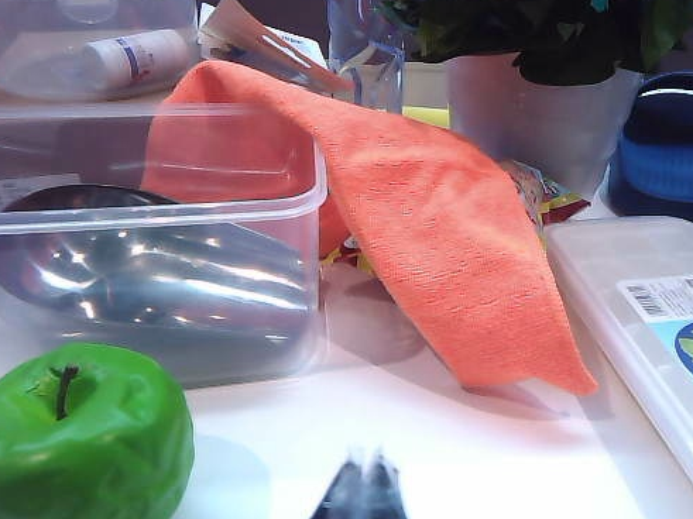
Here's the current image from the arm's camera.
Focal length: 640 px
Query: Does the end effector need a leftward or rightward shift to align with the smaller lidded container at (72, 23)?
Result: Looks like left.
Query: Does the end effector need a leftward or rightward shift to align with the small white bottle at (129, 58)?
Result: Looks like left.
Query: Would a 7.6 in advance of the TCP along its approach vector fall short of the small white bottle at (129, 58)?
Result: yes
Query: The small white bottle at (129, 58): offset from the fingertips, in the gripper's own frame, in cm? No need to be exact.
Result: Move 19 cm to the left, 5 cm down and 35 cm forward.
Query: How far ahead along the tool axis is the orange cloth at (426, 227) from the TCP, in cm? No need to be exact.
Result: 22 cm ahead.
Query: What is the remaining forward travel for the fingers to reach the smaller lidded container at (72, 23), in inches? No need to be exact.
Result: 14 in or so.
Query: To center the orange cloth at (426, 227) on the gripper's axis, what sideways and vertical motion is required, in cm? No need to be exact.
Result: In the tool frame, pointing the fingers straight at the orange cloth at (426, 227) calls for a shift of 1 cm to the right and 9 cm down.
